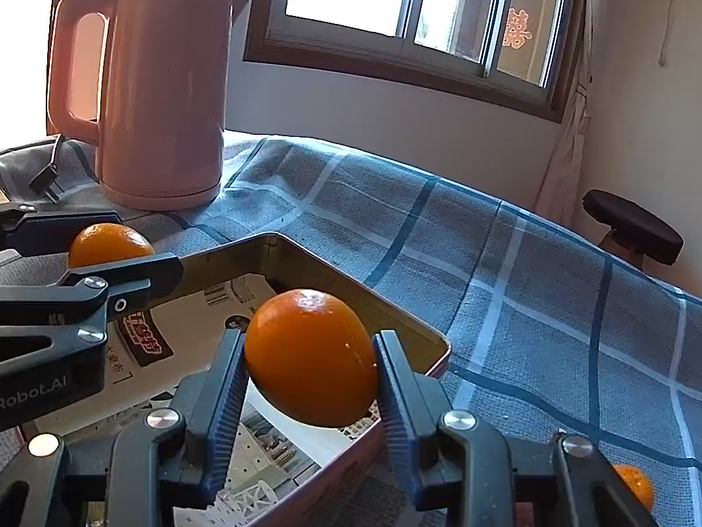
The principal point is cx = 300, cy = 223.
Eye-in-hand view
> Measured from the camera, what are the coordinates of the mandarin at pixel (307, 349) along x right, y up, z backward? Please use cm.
(0.0, -2.8, -9.9)
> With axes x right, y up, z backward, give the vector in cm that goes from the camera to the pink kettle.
(-14.2, 9.4, -36.0)
